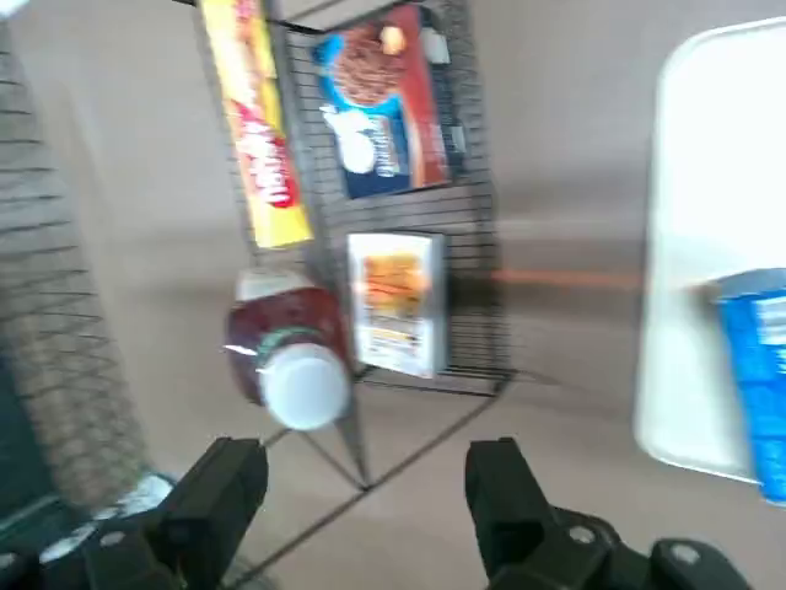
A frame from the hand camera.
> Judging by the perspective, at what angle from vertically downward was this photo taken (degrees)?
37 degrees
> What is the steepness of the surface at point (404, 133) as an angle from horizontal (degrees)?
5 degrees
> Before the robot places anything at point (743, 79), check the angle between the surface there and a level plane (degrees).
0 degrees
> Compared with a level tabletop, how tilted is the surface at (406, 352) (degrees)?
3 degrees
